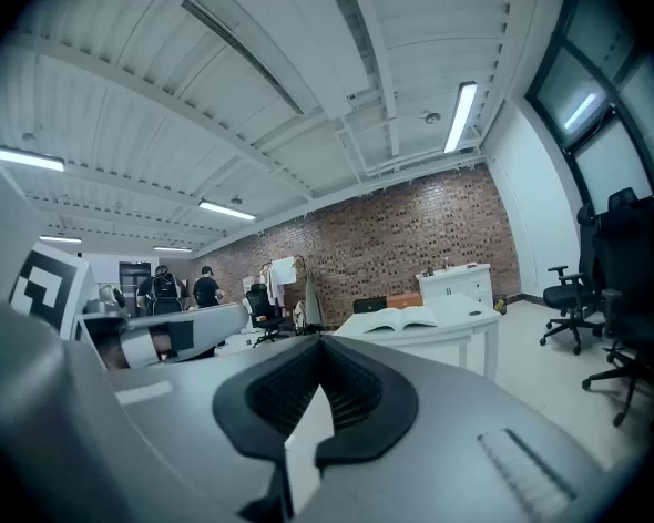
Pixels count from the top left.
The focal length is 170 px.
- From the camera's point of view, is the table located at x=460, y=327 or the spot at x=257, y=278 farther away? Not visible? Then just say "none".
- the spot at x=257, y=278
